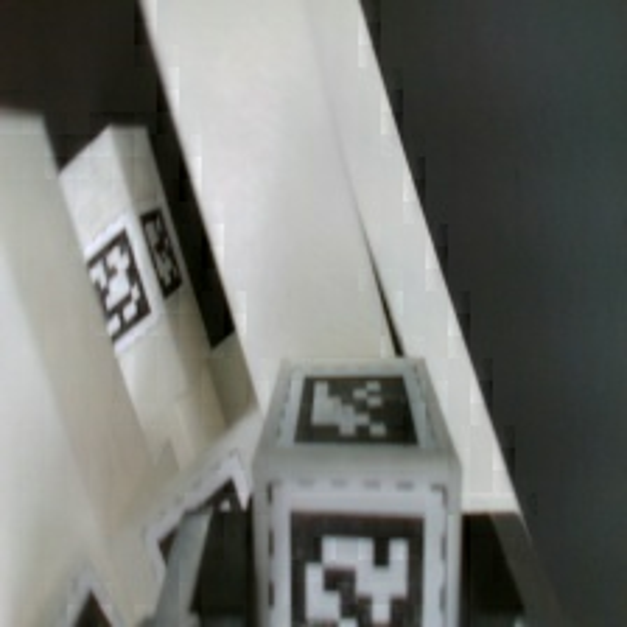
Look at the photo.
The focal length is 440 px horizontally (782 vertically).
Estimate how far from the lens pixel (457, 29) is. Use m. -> approx. 0.188 m
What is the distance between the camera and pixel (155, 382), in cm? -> approx. 16.3 cm
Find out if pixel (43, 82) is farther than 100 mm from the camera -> yes
